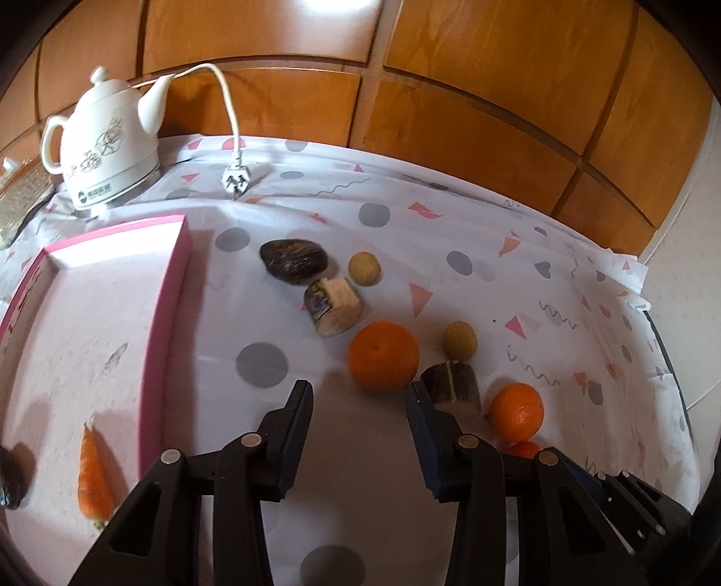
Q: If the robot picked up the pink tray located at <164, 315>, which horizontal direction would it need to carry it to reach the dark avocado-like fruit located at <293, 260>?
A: Right
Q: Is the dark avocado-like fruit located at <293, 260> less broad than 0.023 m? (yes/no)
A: No
